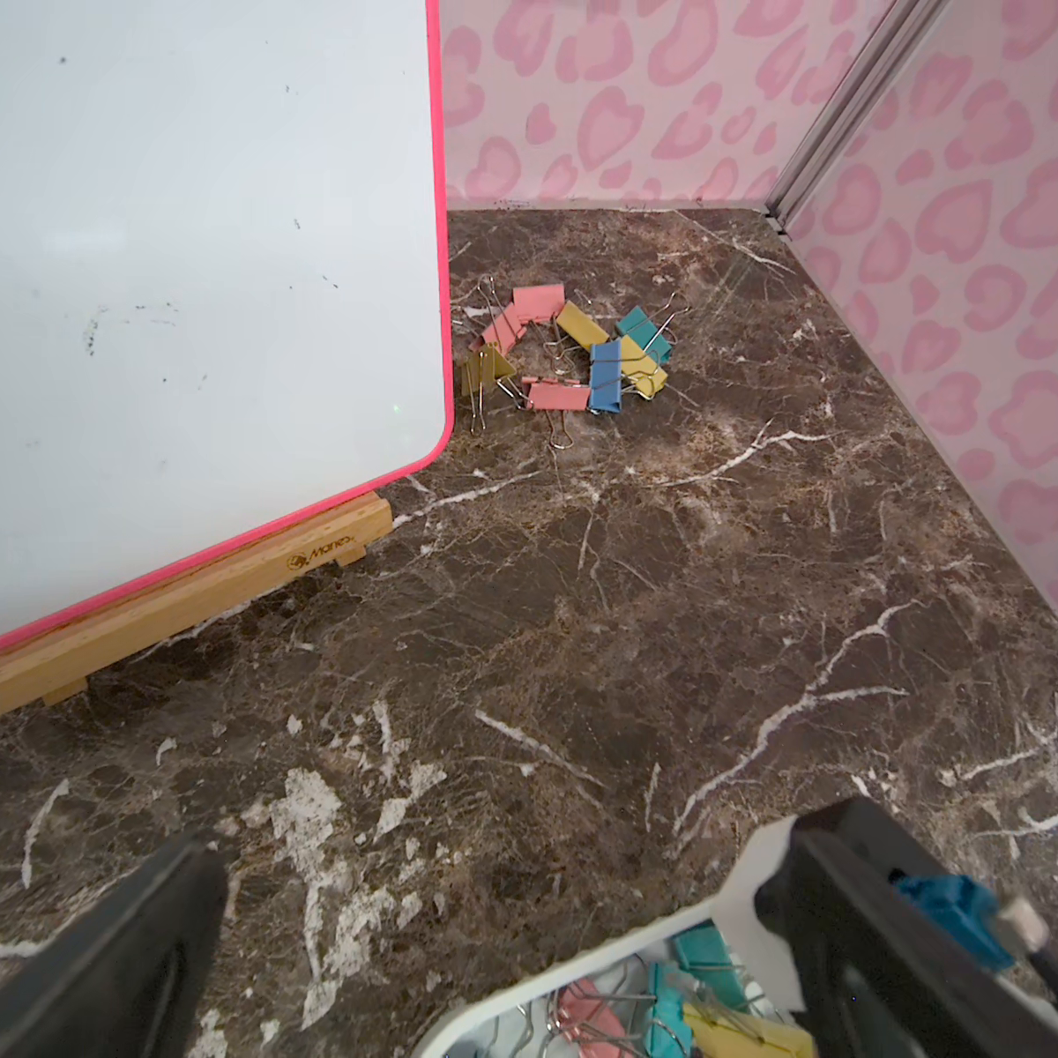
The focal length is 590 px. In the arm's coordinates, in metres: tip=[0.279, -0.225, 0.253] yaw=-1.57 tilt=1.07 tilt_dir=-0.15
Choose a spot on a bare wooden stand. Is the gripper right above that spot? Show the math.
Bare wooden stand: at (48, 666)
Going straight down, the gripper lands at: (371, 912)
Error right in the picture ≈ -0.150 m
Error up in the picture ≈ 0.080 m
Picture right, in the arm's axes = (cos(yaw), sin(yaw)) = (cos(-1.57), sin(-1.57)) = (0.001, -1.000)
Picture up, in the arm's axes = (-sin(yaw), cos(yaw)) = (1.000, 0.001)
Move = error right * picture right + error up * picture up = -0.150 * (0.001, -1.000) + 0.080 * (1.000, 0.001) = (0.080, 0.150) m
Target = tip + move = (0.279, -0.225) + (0.080, 0.150) = (0.359, -0.075) m
Distance to move = sqrt(0.080^2 + 0.150^2) = 0.170 m
Lined up (within 0.02 m)? 0.170 >= 0.02, so no
